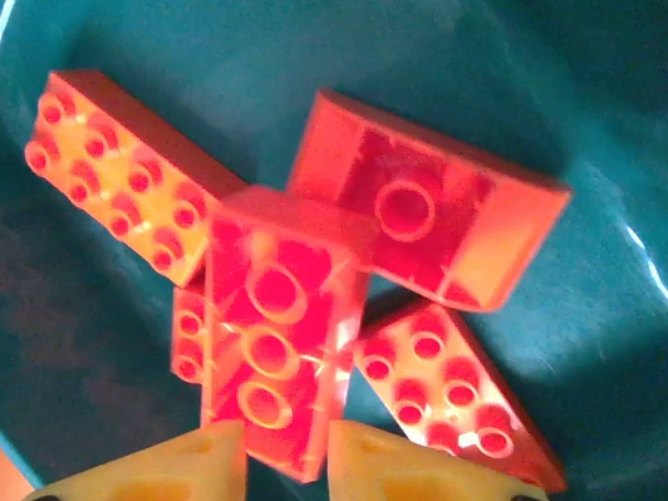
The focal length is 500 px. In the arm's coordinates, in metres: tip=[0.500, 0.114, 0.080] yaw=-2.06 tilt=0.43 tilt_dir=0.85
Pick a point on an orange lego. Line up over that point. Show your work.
Orange lego: at (278, 328)
Going straight down, the gripper lands at: (316, 396)
Offset right in the picture ≈ -0.008 m
Offset up in the picture ≈ 0.016 m
Picture right, in the arm's axes = (cos(yaw), sin(yaw)) = (cos(-2.06), sin(-2.06)) = (-0.470, -0.883)
Picture up, in the arm's axes = (-sin(yaw), cos(yaw)) = (0.883, -0.470)
Move = offset right × picture right + offset up × picture up = -0.008 × (-0.470, -0.883) + 0.016 × (0.883, -0.470) = (0.018, 0.000) m
Target = tip + move = (0.500, 0.114) + (0.018, 0.000) = (0.518, 0.114) m
Distance to move = √(0.018² + 0.000²) = 0.018 m
Already lined up (within 0.02 m)? 0.018 < 0.02, so yes
